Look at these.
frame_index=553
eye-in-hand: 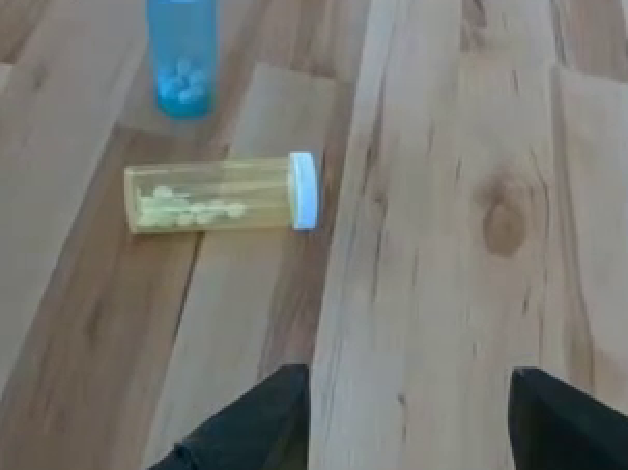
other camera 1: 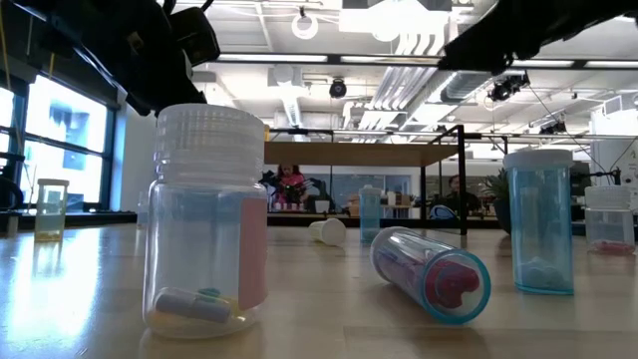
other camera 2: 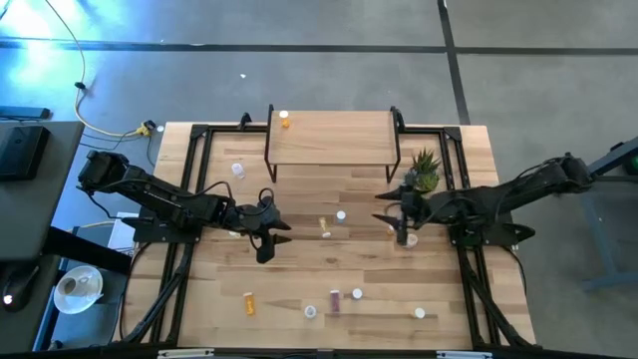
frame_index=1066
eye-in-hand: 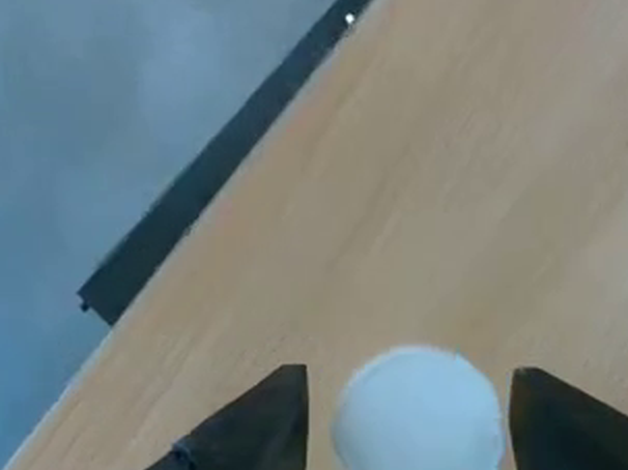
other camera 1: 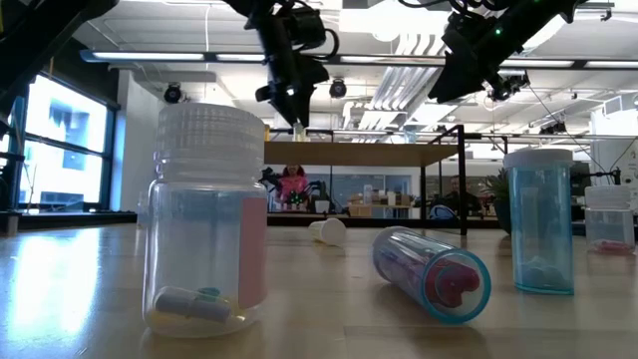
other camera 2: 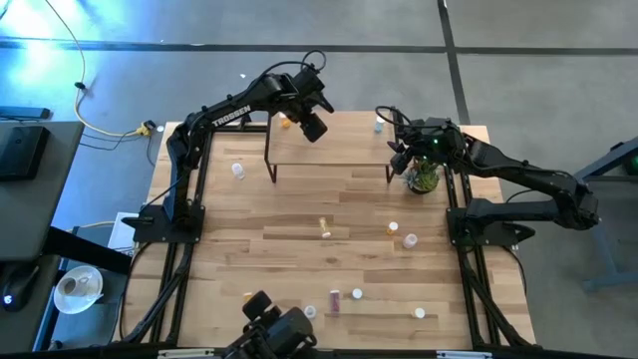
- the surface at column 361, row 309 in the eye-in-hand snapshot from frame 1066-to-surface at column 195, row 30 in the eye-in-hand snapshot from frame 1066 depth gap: 0.750 m
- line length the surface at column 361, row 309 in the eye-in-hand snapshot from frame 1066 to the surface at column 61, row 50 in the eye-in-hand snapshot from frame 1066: 0.895 m
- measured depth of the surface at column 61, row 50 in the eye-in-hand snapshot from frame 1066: 0.946 m
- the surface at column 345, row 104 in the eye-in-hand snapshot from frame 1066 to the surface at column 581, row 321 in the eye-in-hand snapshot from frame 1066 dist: 0.080 m
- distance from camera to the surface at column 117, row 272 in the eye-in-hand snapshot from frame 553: 0.231 m
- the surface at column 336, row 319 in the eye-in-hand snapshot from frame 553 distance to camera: 0.231 m
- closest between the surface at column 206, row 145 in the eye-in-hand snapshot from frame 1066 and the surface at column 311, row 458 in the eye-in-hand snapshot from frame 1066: the surface at column 311, row 458 in the eye-in-hand snapshot from frame 1066
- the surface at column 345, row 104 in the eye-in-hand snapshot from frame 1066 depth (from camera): 0.175 m
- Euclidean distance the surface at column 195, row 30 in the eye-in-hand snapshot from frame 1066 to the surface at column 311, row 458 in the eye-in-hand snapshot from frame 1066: 0.833 m
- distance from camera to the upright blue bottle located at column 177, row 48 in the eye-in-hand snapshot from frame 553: 0.249 m
